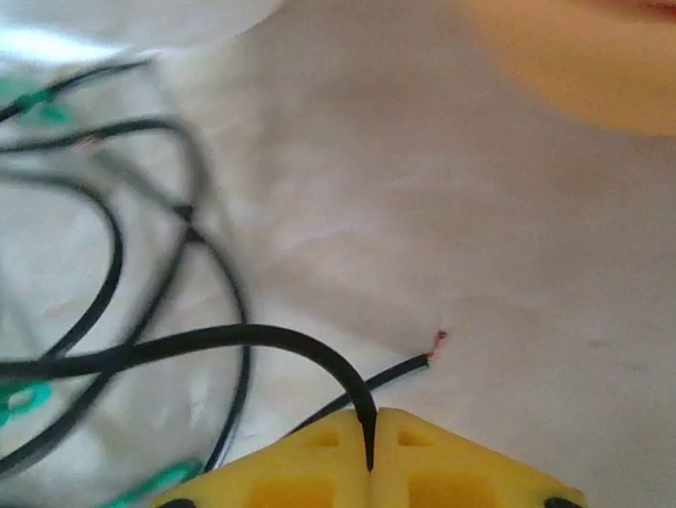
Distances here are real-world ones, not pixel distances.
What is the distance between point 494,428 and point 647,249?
0.048 meters

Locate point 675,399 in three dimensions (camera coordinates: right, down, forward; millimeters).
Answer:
(66, 28, 104)

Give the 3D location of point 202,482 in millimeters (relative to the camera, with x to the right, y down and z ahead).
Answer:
(-17, 28, 69)

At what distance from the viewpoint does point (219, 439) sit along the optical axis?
133 mm

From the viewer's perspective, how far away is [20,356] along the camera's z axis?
15.1cm

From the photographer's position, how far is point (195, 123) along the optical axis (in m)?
0.136

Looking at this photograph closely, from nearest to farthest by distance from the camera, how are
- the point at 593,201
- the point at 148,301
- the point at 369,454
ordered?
the point at 369,454, the point at 593,201, the point at 148,301

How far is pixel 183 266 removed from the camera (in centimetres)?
13.7

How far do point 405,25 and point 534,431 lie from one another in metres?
0.092

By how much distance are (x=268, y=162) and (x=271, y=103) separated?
0.014 metres

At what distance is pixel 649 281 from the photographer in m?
0.105

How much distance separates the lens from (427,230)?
119 mm

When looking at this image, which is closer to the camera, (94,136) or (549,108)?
(549,108)

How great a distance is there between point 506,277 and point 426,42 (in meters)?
0.055

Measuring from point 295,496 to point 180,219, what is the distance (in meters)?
0.083

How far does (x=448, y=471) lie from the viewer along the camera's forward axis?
0.071 meters

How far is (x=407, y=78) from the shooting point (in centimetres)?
12.1

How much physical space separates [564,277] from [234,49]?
9.4 cm

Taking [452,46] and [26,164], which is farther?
[26,164]

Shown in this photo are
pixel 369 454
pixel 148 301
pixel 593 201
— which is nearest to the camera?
pixel 369 454

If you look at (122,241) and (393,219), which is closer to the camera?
(393,219)

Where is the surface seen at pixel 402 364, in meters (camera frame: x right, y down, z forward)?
(0.014, 0.024, 0.119)

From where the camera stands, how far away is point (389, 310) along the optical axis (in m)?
0.121
